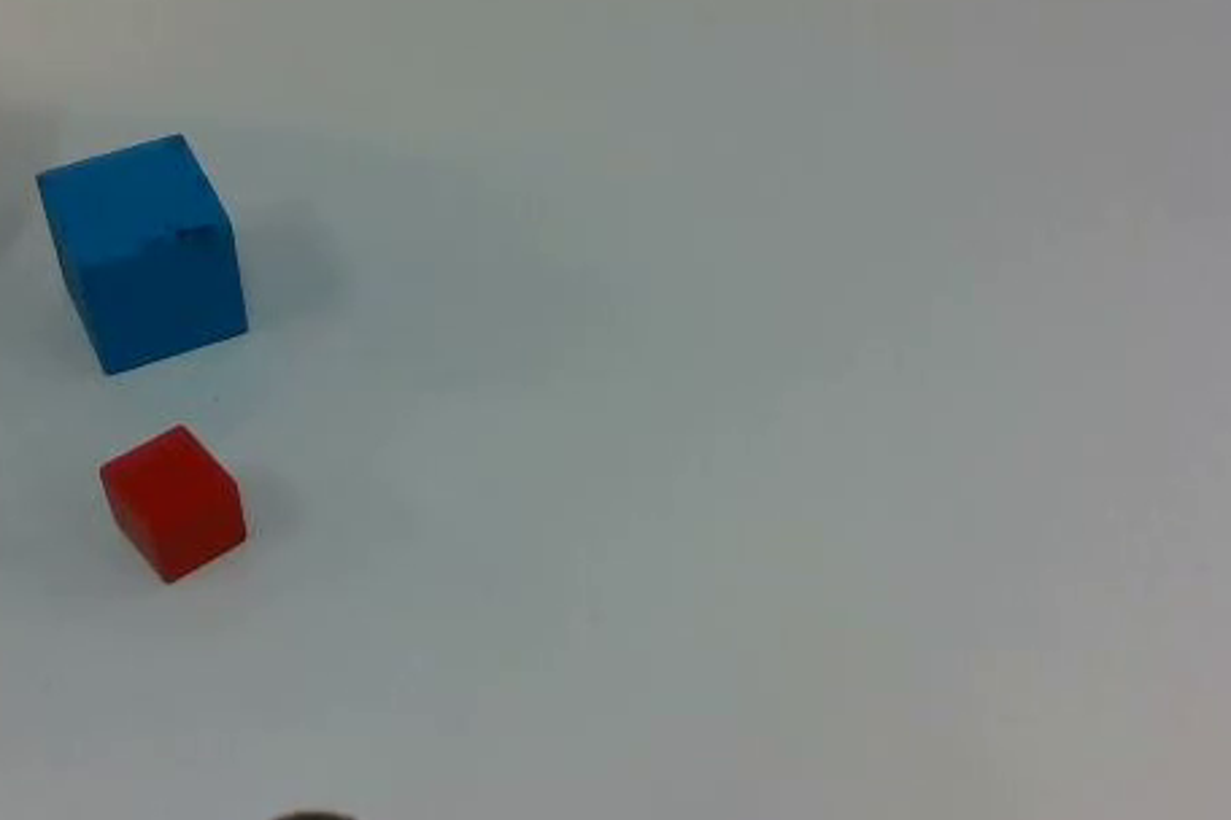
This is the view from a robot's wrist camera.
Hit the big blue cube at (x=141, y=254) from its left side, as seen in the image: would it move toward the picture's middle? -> Yes
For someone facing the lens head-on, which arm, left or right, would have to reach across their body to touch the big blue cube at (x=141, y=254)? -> Left
